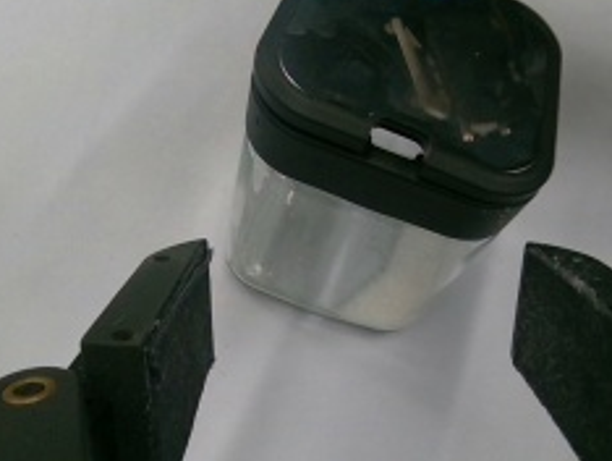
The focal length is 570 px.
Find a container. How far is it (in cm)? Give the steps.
Location: (398, 142)
Opposite edges: (245, 121), (551, 165)
Size in the image = sqrt((551 - 245)**2 + (165 - 121)**2) = 309 px
Physical size ~ 7.2 cm
Depth = focal length * physical size / size in the image = 570 * 7.2 / 309 = 13.3 cm
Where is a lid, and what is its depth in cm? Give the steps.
Location: (406, 61)
Opposite edges: (281, 4), (555, 117)
Size in the image = sqrt((555 - 281)**2 + (117 - 4)**2) = 296 px
Physical size ~ 7.3 cm
Depth = focal length * physical size / size in the image = 570 * 7.3 / 296 = 14.1 cm
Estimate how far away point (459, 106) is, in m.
0.13
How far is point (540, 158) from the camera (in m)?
0.13
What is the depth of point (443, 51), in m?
0.14
